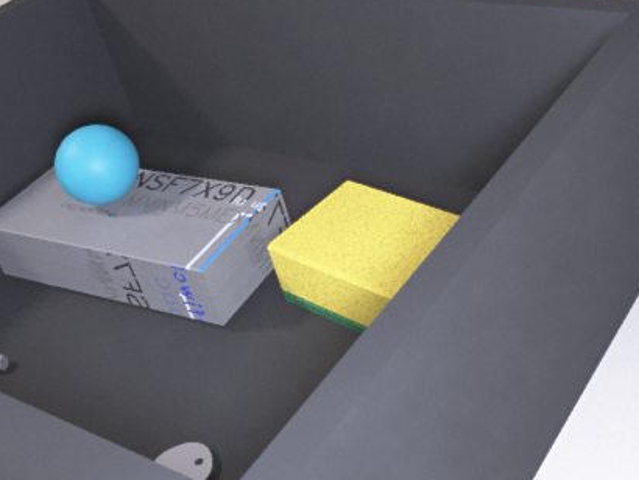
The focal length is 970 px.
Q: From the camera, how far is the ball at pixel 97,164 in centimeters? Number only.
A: 51.0
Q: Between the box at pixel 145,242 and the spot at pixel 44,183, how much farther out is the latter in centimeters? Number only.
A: 7.6
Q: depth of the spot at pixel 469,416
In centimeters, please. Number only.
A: 32.2
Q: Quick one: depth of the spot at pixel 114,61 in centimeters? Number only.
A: 66.3
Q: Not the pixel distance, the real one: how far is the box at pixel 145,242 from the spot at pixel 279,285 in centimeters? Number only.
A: 7.1
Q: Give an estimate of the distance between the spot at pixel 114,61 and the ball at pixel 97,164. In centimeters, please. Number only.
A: 17.4
